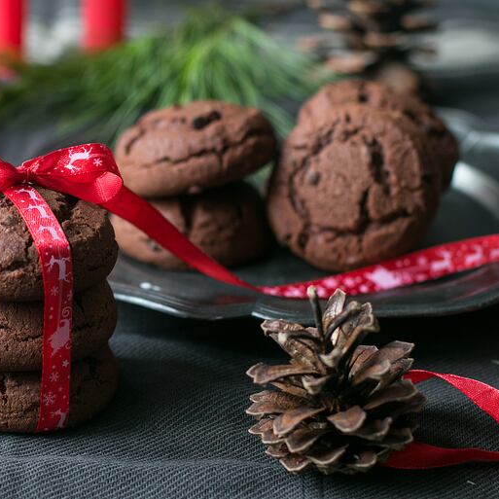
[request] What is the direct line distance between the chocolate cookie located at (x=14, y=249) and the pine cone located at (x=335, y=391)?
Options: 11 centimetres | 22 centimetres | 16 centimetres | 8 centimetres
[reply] 11 centimetres
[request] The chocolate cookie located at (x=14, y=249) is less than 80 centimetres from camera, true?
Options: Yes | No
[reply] Yes
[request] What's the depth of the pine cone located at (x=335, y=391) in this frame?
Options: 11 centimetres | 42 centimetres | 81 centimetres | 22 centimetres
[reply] 42 centimetres
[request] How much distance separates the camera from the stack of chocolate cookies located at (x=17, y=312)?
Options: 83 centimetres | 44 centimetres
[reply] 44 centimetres
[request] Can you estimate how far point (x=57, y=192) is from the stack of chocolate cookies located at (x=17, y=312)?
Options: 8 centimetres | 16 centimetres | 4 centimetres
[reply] 4 centimetres
